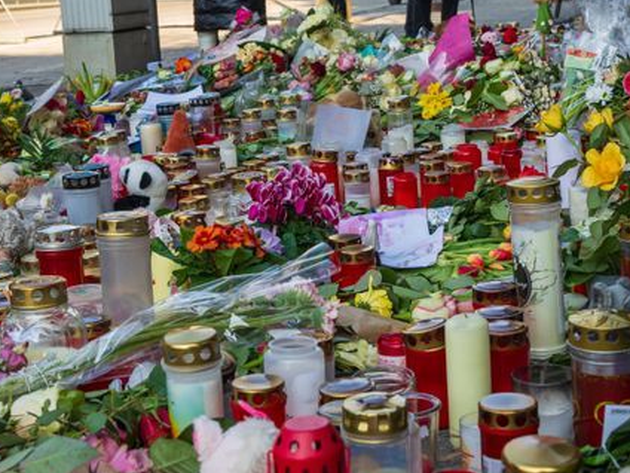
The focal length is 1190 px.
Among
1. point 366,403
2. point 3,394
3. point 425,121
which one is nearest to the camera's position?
point 366,403

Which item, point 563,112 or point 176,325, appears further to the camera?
point 563,112

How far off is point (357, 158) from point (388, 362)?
6.12ft

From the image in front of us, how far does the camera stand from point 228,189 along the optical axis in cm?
350

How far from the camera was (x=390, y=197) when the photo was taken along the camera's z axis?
3.69 m

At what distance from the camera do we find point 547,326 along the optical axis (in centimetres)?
231

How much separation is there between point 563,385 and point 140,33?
7747mm

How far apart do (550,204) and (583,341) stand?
1.70ft

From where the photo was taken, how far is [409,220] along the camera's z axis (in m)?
3.22

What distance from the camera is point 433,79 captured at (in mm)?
5667

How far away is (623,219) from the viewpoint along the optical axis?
97.6 inches

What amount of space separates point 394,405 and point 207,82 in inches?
207

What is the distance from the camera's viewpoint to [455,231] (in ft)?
11.0

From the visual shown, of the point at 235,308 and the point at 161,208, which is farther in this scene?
the point at 161,208

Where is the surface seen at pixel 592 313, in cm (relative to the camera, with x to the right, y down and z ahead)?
(44, 12, 187)

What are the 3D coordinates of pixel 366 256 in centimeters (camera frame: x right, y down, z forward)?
(12, 5, 283)

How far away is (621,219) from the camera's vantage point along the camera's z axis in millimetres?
2478

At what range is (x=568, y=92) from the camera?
3.86 metres

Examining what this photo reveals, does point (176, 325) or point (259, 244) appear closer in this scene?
point (176, 325)

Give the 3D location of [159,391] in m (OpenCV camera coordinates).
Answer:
(-0.26, 0.26, 2.02)

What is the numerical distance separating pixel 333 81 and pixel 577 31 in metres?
1.63

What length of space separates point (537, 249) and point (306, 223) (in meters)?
1.06

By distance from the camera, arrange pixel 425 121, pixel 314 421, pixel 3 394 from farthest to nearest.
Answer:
1. pixel 425 121
2. pixel 3 394
3. pixel 314 421
